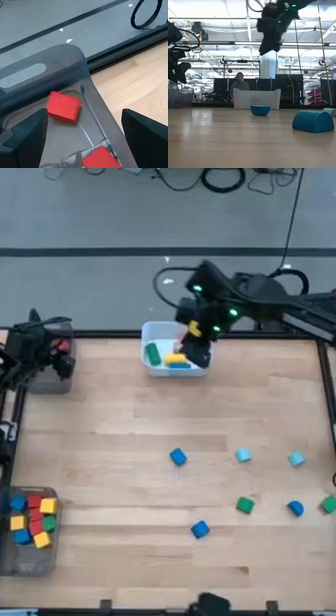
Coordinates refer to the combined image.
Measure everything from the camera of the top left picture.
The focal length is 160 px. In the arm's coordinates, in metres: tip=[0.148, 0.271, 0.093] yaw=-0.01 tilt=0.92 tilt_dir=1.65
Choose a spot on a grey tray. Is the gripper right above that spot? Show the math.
Grey tray: pixel (34, 74)
Going straight down, the gripper lands at: (88, 149)
Offset right in the picture ≈ -0.058 m
Offset up in the picture ≈ 0.076 m
Picture right, in the arm's axes = (cos(yaw), sin(yaw)) = (cos(-0.01), sin(-0.01)) = (1.000, -0.010)
Picture up, in the arm's axes = (-sin(yaw), cos(yaw)) = (0.010, 1.000)
Move = offset right × picture right + offset up × picture up = -0.058 × (1.000, -0.010) + 0.076 × (0.010, 1.000) = (-0.057, 0.077) m
Target = tip + move = (0.148, 0.271) + (-0.057, 0.077) = (0.091, 0.348) m
Length of the move = √((-0.057)² + 0.077²) = 0.096 m
Lined up (within 0.02 m)? 0.096 ≥ 0.02, so no
